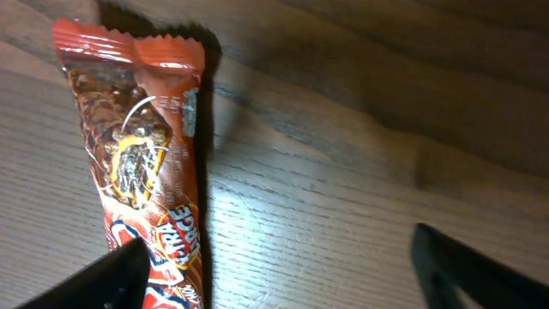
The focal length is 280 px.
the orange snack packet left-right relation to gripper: Left.
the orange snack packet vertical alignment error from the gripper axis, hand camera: Up by 6 cm.
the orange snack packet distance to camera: 9 cm.
